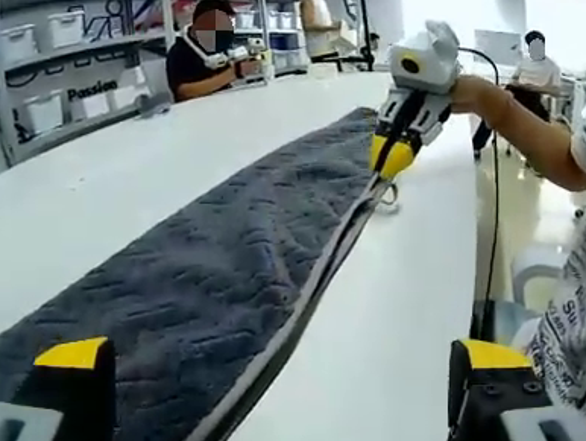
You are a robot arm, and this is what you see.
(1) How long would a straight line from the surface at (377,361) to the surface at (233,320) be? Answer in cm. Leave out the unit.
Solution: 8.7
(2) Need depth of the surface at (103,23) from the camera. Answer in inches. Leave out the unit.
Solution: 89.3
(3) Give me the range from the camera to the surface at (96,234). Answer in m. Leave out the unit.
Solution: 0.310
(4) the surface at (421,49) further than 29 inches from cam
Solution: No
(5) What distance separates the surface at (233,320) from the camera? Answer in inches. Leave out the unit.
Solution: 7.3
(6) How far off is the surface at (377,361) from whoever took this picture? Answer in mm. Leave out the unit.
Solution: 162
